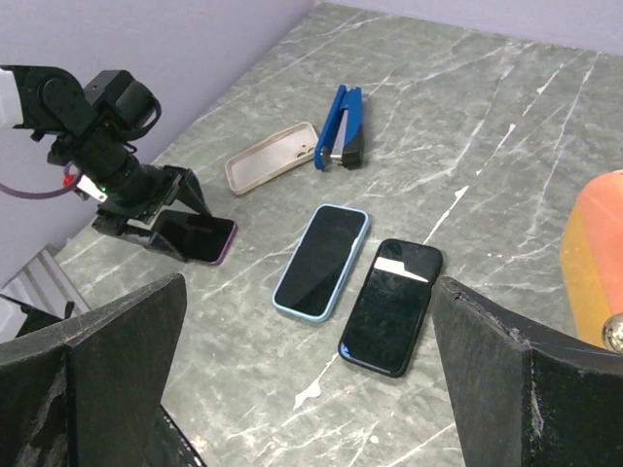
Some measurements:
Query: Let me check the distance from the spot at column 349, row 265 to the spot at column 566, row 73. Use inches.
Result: About 16 in.
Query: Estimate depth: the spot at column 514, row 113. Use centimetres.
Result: About 55 cm.
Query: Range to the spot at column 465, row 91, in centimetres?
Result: About 60 cm.
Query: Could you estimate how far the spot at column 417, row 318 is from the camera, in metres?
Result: About 0.44 m.
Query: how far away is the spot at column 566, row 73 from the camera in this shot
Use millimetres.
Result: About 553 mm.
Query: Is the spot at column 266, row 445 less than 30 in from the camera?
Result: Yes.
